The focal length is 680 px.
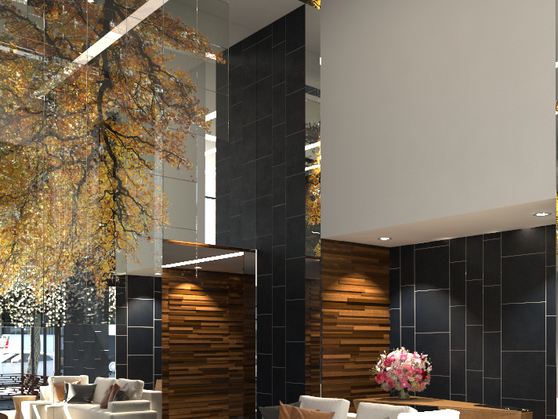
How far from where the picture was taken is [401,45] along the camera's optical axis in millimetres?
8105

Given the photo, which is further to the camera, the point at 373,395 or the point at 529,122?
the point at 373,395

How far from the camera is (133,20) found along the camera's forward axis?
26.4 ft

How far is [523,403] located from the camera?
7.56m

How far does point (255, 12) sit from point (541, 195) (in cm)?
505

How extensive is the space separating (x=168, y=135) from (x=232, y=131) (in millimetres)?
1874

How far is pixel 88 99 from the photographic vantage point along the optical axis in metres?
7.52

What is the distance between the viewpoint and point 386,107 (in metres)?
8.15

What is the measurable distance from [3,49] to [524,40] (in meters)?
5.04

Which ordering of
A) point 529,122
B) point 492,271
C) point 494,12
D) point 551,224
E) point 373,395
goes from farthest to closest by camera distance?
point 373,395
point 492,271
point 551,224
point 494,12
point 529,122

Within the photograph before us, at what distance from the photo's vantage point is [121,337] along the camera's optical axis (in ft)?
27.1

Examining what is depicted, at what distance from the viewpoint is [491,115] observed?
7002mm

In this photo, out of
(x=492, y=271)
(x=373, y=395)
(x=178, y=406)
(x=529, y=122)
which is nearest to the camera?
(x=529, y=122)

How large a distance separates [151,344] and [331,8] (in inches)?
190

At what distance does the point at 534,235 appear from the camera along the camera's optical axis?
7815mm

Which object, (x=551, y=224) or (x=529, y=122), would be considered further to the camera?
(x=551, y=224)

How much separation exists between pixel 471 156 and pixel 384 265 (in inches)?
105

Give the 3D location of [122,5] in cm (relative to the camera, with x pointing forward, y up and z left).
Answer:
(798, 218, 170)

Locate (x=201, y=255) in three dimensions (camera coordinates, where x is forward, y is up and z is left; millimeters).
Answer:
(10470, -711, 1198)

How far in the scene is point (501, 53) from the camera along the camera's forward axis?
703cm

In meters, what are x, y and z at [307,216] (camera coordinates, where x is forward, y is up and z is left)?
(9.01, -0.10, -0.38)

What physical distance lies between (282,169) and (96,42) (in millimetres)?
2969
